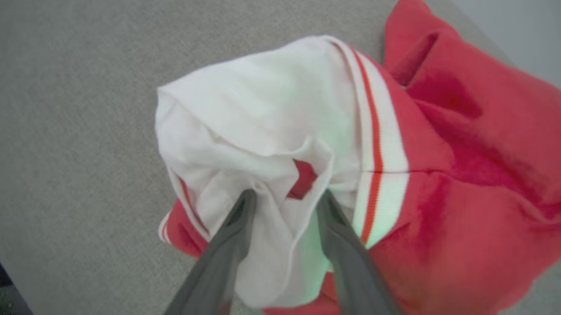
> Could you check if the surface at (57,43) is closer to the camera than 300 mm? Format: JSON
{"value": true}
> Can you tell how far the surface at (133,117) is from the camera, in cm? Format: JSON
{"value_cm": 14.7}
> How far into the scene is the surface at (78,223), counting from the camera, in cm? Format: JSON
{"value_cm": 14.1}
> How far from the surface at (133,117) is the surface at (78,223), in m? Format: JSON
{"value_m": 0.081}
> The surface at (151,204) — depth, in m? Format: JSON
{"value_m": 0.139}
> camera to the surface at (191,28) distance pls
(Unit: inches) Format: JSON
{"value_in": 6.3}
